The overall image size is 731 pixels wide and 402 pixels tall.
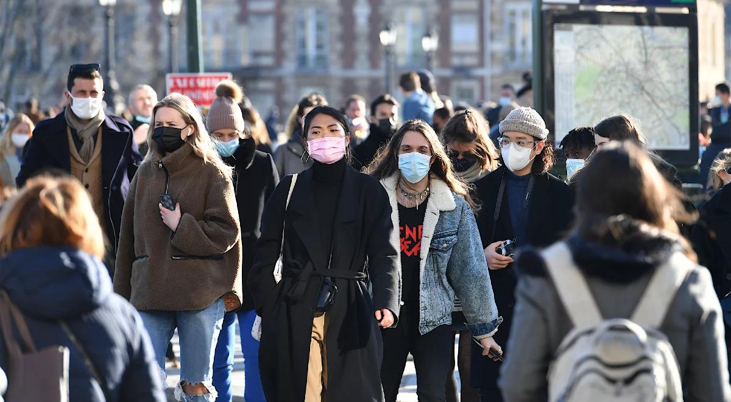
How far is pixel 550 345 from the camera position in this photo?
6828mm

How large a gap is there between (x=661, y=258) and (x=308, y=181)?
482 centimetres

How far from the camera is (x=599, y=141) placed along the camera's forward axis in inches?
496

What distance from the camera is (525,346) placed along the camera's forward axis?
269 inches

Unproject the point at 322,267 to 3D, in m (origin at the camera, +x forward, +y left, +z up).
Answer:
(11.10, 0.20, -0.31)

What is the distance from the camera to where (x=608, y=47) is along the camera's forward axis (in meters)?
21.0

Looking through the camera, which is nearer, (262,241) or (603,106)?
(262,241)

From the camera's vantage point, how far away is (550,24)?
20328mm

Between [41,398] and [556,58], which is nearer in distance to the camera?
[41,398]

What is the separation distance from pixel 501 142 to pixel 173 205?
1776 mm

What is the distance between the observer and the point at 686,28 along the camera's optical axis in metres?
21.4

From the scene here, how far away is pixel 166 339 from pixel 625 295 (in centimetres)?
604

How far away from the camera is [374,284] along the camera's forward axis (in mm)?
11148

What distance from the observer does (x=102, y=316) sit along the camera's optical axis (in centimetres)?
734

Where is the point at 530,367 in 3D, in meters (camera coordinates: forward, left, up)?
(6.84, -0.47, -0.47)

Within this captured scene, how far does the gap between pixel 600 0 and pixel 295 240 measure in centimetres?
984

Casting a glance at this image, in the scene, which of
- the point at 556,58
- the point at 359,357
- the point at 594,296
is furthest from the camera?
the point at 556,58

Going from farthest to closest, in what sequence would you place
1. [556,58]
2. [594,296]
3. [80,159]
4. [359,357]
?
[556,58], [80,159], [359,357], [594,296]

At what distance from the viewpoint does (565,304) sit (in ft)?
22.0

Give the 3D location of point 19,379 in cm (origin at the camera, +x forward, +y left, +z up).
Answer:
(714, 103, -53)

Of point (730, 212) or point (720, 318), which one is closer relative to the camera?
point (720, 318)

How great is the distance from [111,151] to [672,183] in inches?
145

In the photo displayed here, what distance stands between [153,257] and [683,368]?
5750 millimetres
